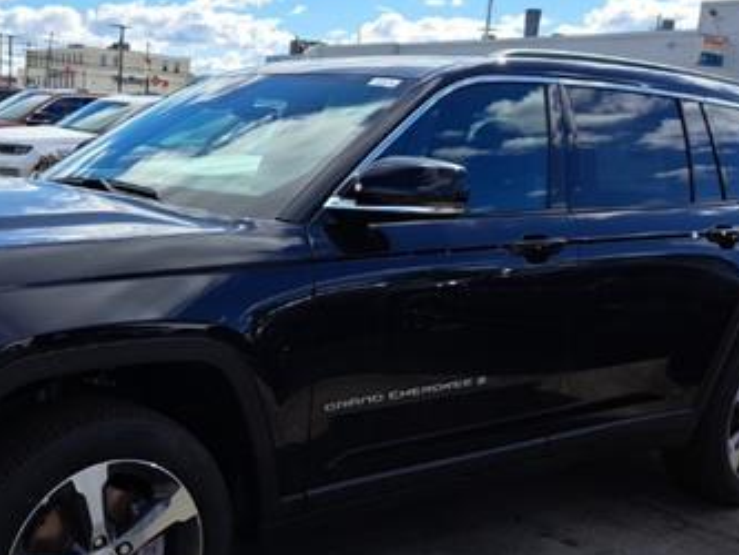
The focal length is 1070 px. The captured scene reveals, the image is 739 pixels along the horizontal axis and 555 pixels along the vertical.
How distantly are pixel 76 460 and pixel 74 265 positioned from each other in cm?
49

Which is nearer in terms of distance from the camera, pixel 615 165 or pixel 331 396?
pixel 331 396

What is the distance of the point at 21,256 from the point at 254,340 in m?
0.69

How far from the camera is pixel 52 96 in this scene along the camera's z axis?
56.9 feet

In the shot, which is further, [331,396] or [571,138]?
[571,138]

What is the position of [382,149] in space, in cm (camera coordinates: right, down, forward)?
(4, -40, 335)

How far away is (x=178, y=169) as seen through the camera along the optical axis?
3.64 meters

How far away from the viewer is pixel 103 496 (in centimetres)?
270

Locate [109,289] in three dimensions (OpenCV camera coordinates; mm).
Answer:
(-663, 31, 2672)

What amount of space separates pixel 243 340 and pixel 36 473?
673 mm

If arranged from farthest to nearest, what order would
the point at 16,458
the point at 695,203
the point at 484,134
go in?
1. the point at 695,203
2. the point at 484,134
3. the point at 16,458

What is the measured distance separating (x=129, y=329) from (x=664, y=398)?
8.14ft

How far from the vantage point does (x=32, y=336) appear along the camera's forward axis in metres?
2.51

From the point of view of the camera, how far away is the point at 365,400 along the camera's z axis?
10.6 ft

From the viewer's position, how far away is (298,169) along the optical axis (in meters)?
3.35

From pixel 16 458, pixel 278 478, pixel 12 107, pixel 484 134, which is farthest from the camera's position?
pixel 12 107

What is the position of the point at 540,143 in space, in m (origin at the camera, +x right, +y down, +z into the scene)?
(0.59, -0.47, 3.86)

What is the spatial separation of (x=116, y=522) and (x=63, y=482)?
0.26 meters

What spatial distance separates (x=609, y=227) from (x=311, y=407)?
4.76 feet

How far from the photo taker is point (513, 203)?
12.2 feet

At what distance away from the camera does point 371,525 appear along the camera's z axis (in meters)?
4.29

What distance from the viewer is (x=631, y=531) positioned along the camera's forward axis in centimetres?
453

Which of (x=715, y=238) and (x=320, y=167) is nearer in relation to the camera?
(x=320, y=167)
